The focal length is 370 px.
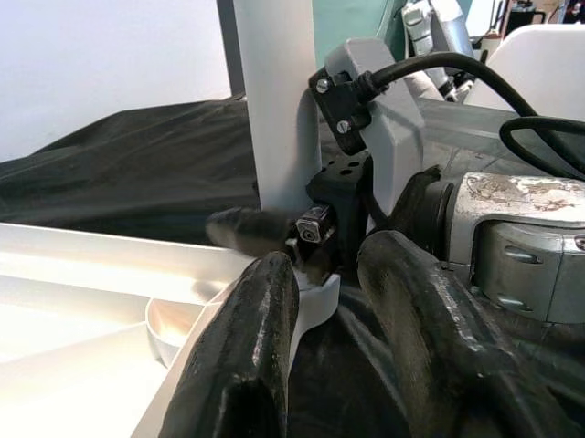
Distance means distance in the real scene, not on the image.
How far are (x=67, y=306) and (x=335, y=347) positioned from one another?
174 mm

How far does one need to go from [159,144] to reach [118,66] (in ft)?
0.735

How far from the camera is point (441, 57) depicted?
0.503ft

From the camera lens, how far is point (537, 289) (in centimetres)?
14.8

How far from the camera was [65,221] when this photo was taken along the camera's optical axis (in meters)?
0.331

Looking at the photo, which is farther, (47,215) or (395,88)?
(47,215)

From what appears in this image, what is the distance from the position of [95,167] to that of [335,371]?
1.183 feet

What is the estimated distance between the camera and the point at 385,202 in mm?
173

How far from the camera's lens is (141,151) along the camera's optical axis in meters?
0.444

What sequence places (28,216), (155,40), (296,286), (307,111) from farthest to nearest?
(155,40)
(28,216)
(307,111)
(296,286)

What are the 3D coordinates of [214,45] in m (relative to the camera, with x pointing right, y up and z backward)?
(-0.167, 0.342, -0.726)

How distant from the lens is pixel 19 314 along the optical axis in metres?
0.241

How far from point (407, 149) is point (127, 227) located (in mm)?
250

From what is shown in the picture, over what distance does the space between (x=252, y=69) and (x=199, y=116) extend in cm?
38.0

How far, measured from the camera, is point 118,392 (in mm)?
194

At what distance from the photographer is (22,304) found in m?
0.245

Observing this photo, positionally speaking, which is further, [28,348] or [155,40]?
[155,40]

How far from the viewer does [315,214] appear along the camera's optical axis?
178 mm

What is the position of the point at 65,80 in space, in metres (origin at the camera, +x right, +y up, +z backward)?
(-0.332, 0.197, -0.522)

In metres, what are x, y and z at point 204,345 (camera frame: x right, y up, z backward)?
(-0.017, -0.022, -0.065)

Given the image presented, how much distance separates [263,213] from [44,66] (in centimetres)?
48.7

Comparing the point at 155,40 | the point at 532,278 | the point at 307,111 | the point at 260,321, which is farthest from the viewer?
the point at 155,40

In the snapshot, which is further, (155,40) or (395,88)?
(155,40)
